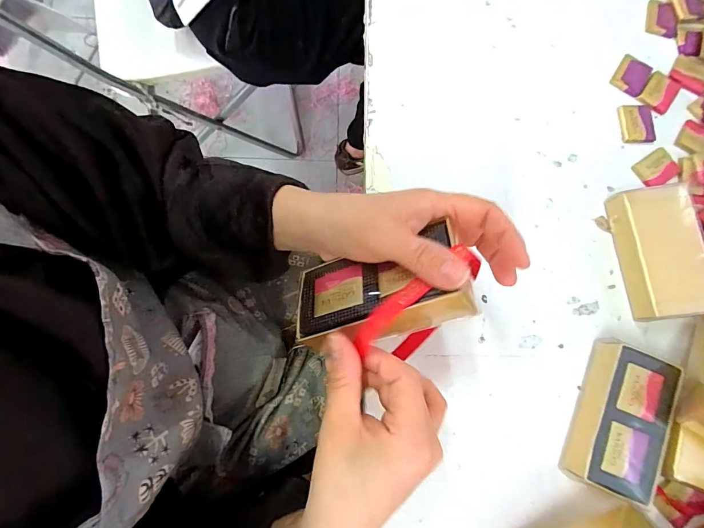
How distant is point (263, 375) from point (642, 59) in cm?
52.7

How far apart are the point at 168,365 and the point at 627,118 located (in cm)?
50.8

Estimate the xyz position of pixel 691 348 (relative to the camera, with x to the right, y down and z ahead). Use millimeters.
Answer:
(306, 76, 337)

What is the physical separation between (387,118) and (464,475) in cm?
33.3

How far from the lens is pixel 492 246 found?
0.253 metres

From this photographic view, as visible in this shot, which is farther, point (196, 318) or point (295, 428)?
point (295, 428)

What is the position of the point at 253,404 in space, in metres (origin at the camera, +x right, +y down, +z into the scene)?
(-0.105, 0.150, 0.397)

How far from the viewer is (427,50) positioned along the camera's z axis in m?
0.392

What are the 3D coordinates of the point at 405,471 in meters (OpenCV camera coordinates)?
(0.028, 0.107, 0.193)

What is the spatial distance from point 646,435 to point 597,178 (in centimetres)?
23.7

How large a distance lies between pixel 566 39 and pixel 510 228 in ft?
1.046

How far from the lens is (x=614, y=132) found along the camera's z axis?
1.270 ft

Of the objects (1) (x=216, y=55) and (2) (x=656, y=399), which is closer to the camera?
(2) (x=656, y=399)

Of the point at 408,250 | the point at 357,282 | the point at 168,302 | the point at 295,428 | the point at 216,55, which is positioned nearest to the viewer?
the point at 408,250

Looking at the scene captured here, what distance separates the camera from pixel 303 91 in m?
1.208

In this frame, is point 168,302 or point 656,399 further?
point 168,302

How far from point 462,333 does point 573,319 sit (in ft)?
0.350

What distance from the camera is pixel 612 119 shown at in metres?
0.389

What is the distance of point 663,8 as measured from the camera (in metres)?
0.415

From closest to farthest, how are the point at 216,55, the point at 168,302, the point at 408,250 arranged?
the point at 408,250 → the point at 168,302 → the point at 216,55

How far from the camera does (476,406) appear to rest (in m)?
0.327

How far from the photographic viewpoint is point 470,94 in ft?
1.262

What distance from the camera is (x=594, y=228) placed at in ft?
1.203
